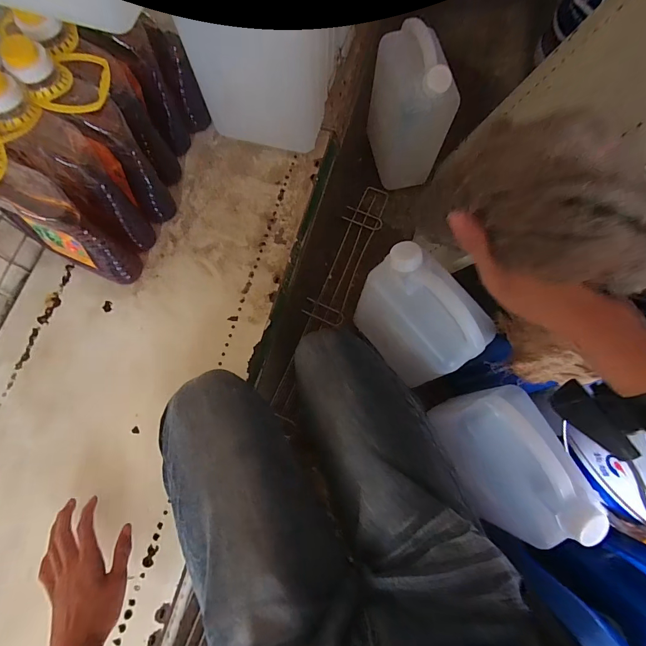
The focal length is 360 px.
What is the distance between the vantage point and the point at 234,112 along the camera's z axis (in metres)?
0.62

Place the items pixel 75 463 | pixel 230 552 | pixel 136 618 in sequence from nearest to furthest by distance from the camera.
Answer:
pixel 230 552
pixel 136 618
pixel 75 463

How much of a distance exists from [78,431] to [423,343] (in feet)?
1.76

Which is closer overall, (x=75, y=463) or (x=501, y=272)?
(x=501, y=272)

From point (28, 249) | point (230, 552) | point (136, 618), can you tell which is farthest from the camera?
point (28, 249)

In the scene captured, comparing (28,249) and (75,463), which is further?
(28,249)

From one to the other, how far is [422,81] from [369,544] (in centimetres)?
71.4

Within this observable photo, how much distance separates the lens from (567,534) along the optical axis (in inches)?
17.05

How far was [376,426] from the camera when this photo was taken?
1.479 ft

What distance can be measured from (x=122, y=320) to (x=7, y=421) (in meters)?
0.22

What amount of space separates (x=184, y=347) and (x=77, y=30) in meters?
0.44

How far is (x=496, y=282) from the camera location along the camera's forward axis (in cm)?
28.8

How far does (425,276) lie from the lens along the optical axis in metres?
0.51

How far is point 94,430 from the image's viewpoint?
54.7cm

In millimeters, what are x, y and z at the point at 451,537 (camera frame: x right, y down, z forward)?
(136, 228, 382)

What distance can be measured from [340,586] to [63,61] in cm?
70.2

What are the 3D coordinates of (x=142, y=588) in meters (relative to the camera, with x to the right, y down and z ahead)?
(-0.246, 0.362, 0.492)

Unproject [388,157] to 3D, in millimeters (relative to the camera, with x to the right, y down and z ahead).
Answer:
(148, -375, 815)

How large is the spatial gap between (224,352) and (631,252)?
51.3 cm

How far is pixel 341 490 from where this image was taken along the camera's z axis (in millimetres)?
445

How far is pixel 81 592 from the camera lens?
418 mm

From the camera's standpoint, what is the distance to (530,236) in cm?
26.0

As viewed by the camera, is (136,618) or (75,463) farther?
(75,463)
